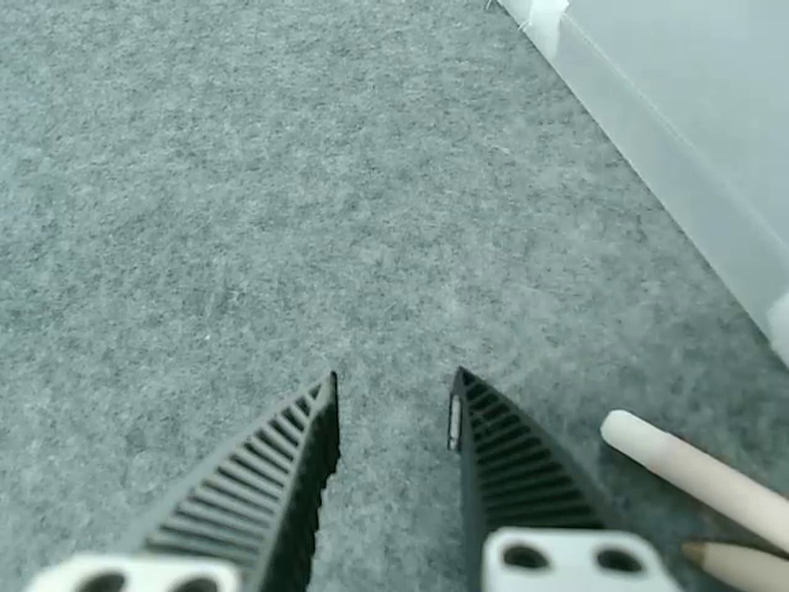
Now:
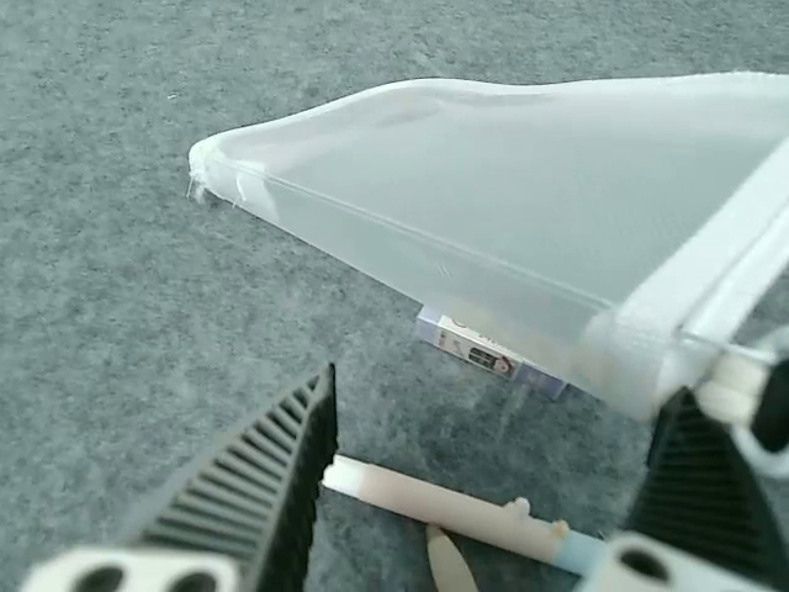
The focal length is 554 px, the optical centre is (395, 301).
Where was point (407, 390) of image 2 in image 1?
[717, 361]
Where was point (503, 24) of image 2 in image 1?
out of view
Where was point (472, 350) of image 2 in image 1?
moved
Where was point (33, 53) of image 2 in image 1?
out of view
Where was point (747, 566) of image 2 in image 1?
on the gripper
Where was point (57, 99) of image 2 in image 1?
out of view
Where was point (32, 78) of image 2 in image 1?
out of view
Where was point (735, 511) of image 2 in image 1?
on the gripper
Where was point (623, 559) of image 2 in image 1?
on the gripper
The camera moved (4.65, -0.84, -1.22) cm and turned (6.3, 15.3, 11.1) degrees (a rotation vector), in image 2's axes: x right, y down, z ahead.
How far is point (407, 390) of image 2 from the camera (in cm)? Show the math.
In image 1: (717, 361)
Lens distortion: small
Corrected for the turn = (717, 361) rotated by (-6.3, -15.3, -11.1) degrees = (555, 370)
Shift in x = 555 − 407 = 148 px
Pixels from centre = 555 − 395 = 160 px
Depth = (focal length × move right − pixels from centre × move ahead) ÷ shift = (554 × 4.65 − 160 × (-1.22)) ÷ 148 = (2576.1 − (-195.2)) ÷ 148 = 2771.3 ÷ 148 = 18.7 cm
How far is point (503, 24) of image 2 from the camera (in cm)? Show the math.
In image 1: out of view, so can't triangulate
Depth by eye ≈ 34.6 cm
